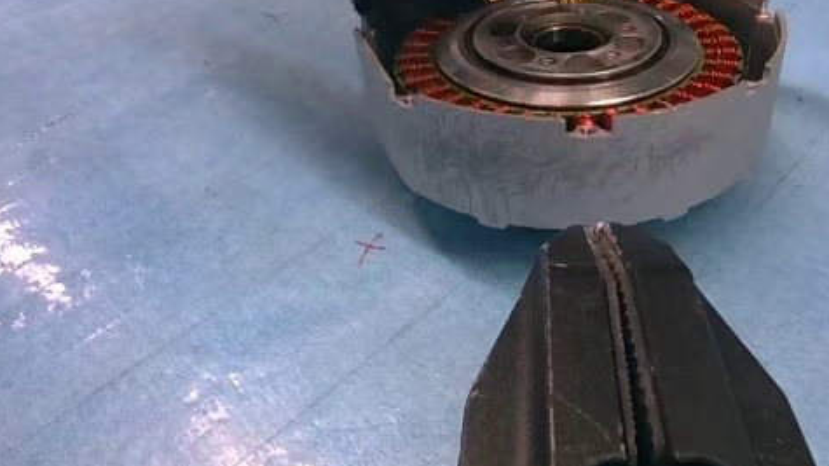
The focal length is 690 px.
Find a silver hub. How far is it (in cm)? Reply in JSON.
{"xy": [604, 53], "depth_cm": 13.4}
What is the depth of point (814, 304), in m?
0.132
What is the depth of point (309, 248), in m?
0.149
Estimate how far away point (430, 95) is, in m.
0.133
